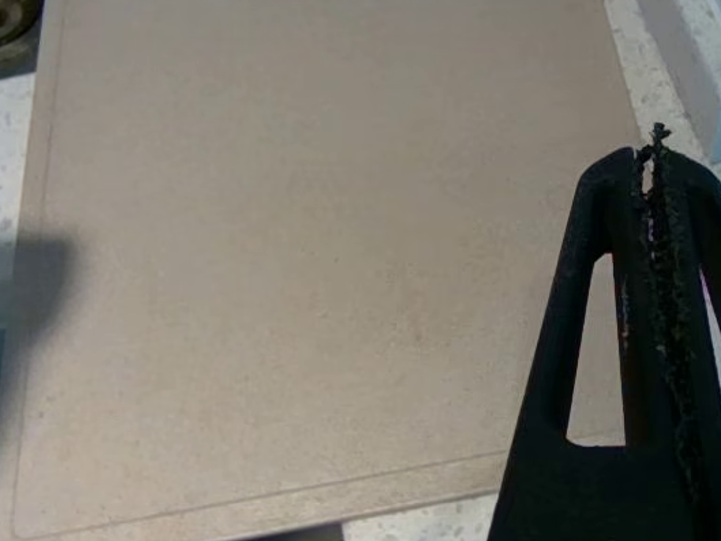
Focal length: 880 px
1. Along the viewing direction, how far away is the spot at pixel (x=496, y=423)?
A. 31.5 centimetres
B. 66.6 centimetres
A
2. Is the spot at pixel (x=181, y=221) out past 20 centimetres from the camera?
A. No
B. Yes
B
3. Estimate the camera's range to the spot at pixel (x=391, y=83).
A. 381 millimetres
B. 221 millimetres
A
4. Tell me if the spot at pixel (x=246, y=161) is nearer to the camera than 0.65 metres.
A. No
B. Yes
B
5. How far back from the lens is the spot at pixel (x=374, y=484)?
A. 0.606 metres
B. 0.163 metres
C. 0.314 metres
C
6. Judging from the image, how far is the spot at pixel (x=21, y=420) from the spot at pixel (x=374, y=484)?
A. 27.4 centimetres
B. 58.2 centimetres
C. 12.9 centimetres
C
